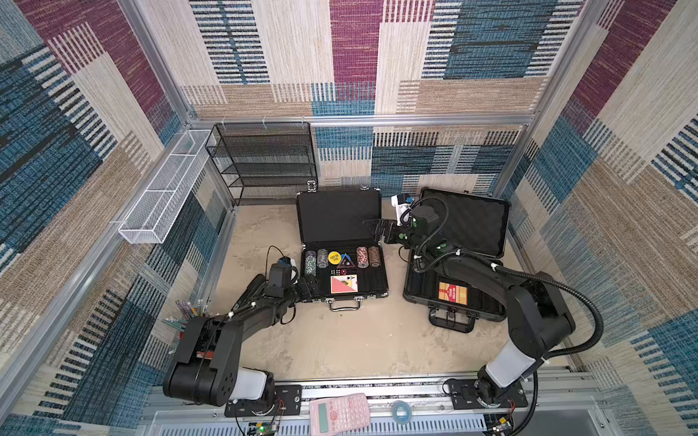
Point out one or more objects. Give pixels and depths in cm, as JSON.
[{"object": "grey poker case", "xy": [453, 297], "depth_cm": 90.4}, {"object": "pink calculator", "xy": [328, 416], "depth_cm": 70.9}, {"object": "orange card deck box", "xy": [453, 293], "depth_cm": 91.5}, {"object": "black wire mesh shelf", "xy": [263, 161], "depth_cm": 111.6}, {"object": "blue tape roll", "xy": [401, 411], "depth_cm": 73.9}, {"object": "pink card deck", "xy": [340, 284], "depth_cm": 94.5}]
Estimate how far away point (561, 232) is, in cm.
88.0
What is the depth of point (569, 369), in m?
0.826
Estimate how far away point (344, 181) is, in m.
1.200
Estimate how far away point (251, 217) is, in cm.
120.6
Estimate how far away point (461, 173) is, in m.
1.175
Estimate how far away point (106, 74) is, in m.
0.644
